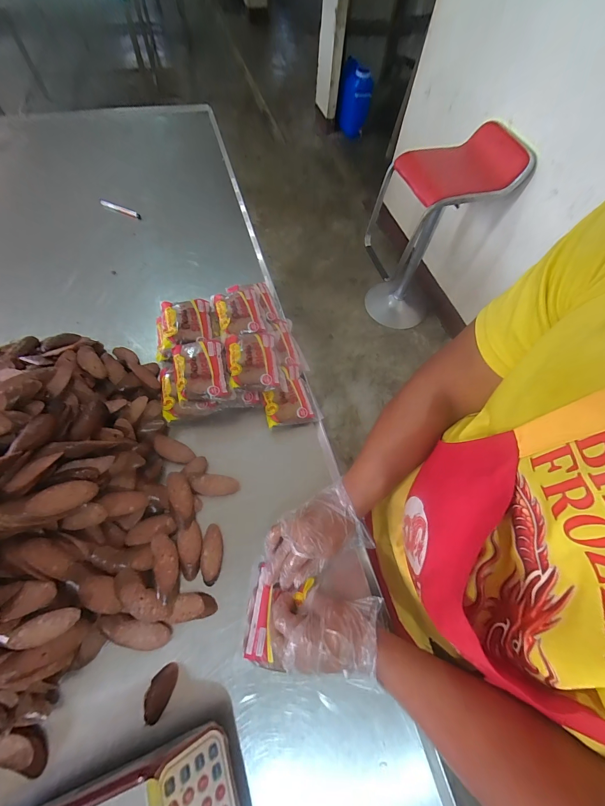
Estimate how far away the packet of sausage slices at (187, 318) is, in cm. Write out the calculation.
Opposite edges: (161, 320), (211, 320)
Actual span ≈ 10.7 cm
Span in the image = 211 - 161 = 50 px
Focal length ≈ 310 px
Depth = focal length · actual span / span in the image = 310 · 10.7 / 50 = 66.3 cm
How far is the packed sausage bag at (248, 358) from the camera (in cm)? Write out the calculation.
Opposite edges: (252, 333), (252, 389)
Actual span ≈ 11.4 cm
Span in the image = 389 - 333 = 56 px
Depth = focal length · actual span / span in the image = 310 · 11.4 / 56 = 63.1 cm
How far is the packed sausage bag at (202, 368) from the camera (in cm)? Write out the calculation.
Opposite edges: (203, 339), (203, 405)
Actual span ≈ 13.2 cm
Span in the image = 405 - 339 = 66 px
Depth = focal length · actual span / span in the image = 310 · 13.2 / 66 = 62.0 cm
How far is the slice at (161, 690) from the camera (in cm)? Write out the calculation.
Opposite edges: (173, 662), (145, 724)
Actual span ≈ 9.9 cm
Span in the image = √((173 - 145)² + (724 - 662)²) = 68 px
Depth = focal length · actual span / span in the image = 310 · 9.9 / 68 = 45.1 cm
